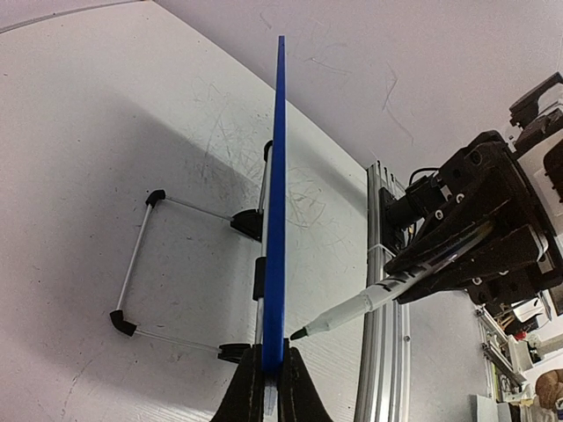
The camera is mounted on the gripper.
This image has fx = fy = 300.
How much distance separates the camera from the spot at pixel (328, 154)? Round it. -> ~65 centimeters
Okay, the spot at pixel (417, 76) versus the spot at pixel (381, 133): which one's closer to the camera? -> the spot at pixel (417, 76)
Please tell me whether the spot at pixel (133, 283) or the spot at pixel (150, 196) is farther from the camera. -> the spot at pixel (150, 196)
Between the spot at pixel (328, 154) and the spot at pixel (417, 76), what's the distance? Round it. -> ~29 centimeters
